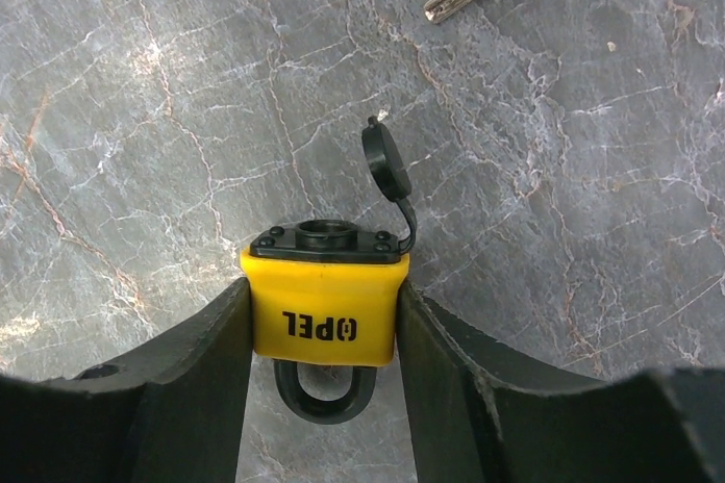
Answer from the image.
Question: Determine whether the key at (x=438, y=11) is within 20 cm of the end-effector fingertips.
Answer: yes

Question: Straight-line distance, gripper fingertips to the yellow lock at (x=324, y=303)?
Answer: 0.021 m

